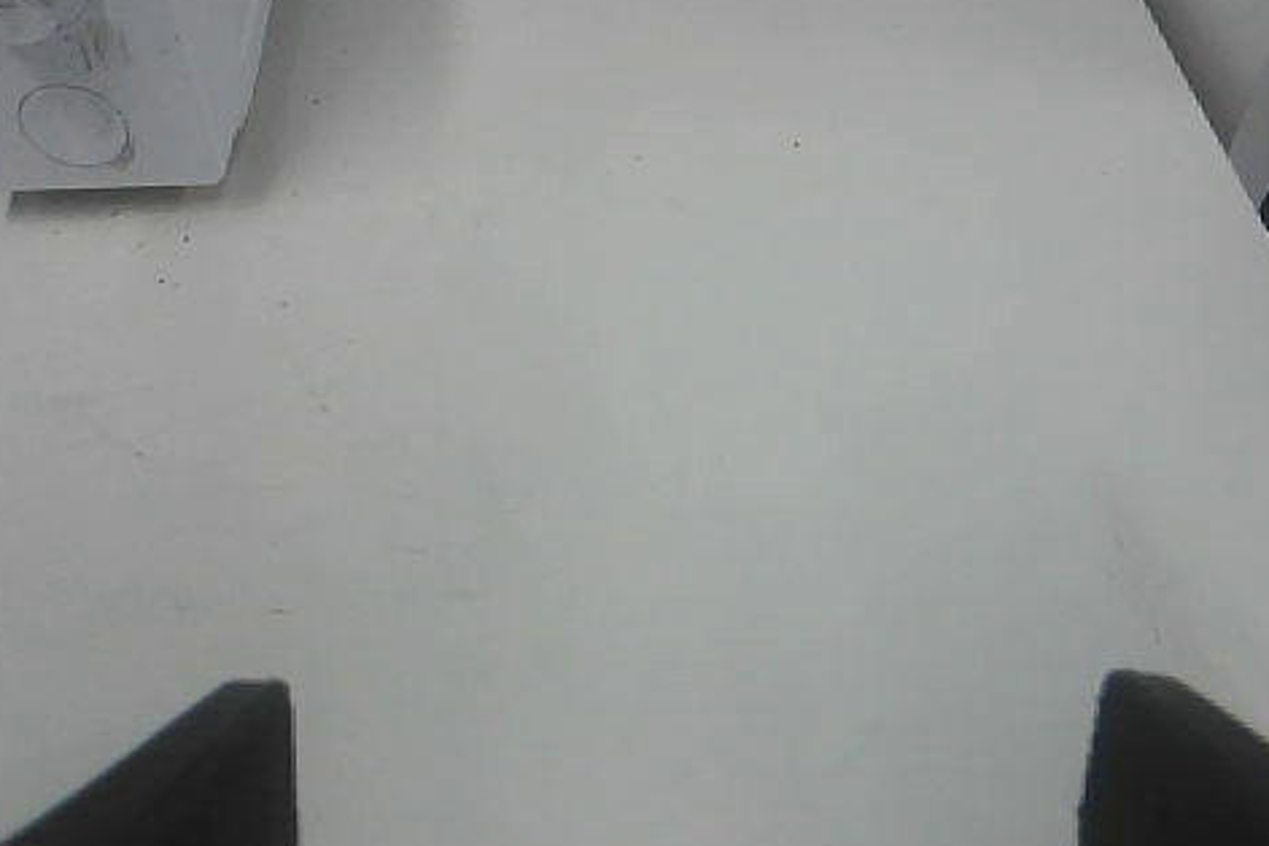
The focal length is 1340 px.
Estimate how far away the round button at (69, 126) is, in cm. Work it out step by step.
True size ~ 3.7 cm
Opposite edges: (20, 126), (127, 126)
Size in pixels = 127 - 20 = 107 px
Distance = focal length * true size / size in pixels = 1340 * 3.7 / 107 = 46.3 cm
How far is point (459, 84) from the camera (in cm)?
58.0
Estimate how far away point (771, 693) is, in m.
0.392
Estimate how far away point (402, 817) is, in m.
0.367
